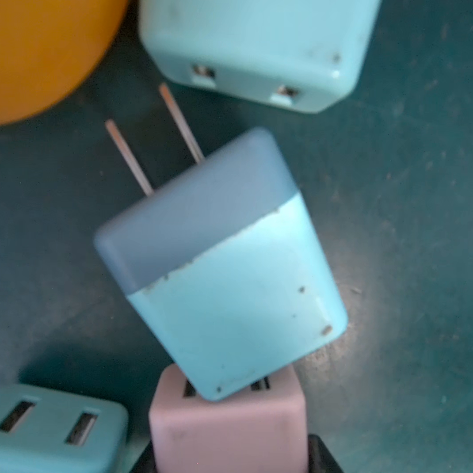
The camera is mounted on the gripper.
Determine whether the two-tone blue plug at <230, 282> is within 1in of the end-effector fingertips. no
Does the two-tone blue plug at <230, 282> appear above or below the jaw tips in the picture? above
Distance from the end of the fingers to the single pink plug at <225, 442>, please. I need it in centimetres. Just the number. 2.9
